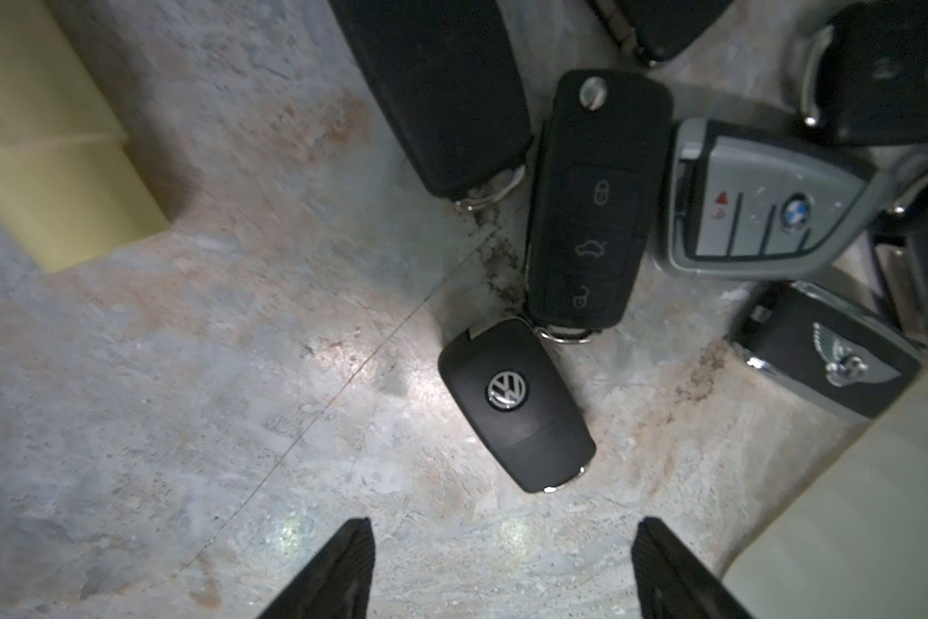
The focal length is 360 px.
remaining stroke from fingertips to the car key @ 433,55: 3.7 centimeters
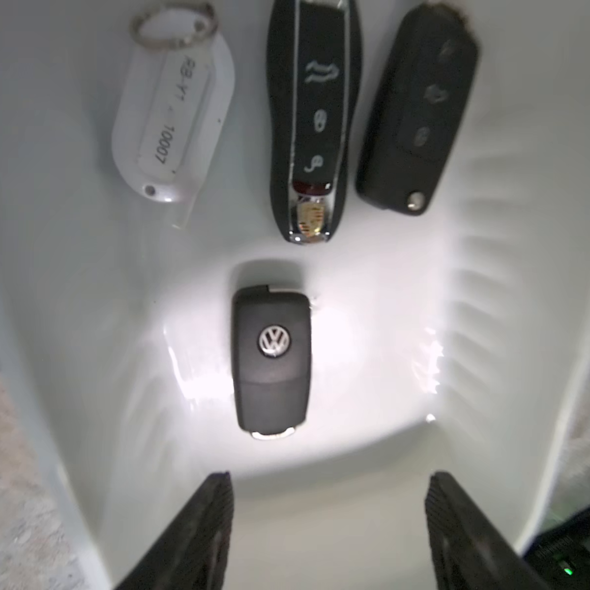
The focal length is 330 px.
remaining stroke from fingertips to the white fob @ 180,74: 7.3 centimeters
